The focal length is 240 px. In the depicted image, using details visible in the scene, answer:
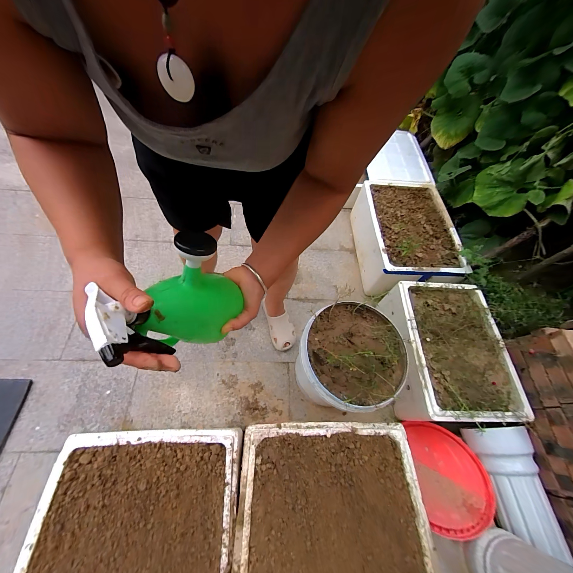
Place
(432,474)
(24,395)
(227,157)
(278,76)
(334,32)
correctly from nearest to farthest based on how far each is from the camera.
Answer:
(334,32)
(278,76)
(227,157)
(432,474)
(24,395)

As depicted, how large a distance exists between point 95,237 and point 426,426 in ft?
3.684

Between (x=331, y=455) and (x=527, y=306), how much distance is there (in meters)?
1.036

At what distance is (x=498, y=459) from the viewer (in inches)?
31.17

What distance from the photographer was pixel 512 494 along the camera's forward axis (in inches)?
29.89

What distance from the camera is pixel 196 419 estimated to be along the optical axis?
90.8 centimetres

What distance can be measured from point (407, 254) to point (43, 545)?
1.365m

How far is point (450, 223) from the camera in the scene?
1.136 metres

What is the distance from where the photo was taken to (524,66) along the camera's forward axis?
97.0cm

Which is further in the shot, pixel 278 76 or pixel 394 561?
pixel 394 561

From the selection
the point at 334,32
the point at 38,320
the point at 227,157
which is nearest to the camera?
the point at 334,32

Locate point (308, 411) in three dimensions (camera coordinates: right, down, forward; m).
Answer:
(0.087, 0.485, 0.951)

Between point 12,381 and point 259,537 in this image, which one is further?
point 12,381

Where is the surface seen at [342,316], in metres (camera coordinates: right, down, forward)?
(0.179, 0.095, 0.778)

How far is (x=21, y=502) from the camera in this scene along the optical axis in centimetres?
76.8

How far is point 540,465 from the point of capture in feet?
2.675

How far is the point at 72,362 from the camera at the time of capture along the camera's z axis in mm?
970

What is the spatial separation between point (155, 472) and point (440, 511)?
32.83 inches

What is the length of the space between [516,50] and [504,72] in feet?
0.232

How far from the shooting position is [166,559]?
54.8cm

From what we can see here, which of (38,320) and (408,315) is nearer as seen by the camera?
(408,315)

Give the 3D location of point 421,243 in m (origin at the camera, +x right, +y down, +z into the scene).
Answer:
(0.598, -0.190, 1.081)

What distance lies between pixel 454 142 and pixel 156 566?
1.950 m
